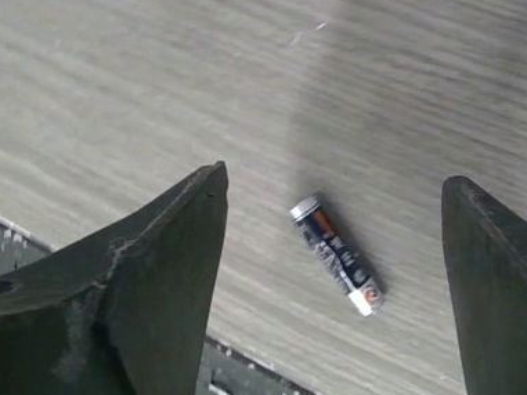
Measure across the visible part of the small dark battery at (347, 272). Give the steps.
Physical size ~ 4.3 cm
Edge pixels: (301, 201), (373, 312)
Size in the image = sqrt((373 - 301)**2 + (312 - 201)**2) = 132 px
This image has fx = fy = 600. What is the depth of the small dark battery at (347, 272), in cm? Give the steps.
Depth = focal length * physical size / size in the image = 600 * 4.3 / 132 = 19.5 cm
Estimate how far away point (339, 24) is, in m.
0.185
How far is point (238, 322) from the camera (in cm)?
21.8
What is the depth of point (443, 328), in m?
0.193
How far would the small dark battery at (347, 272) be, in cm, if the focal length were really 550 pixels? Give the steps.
Depth = focal length * physical size / size in the image = 550 * 4.3 / 132 = 17.9 cm
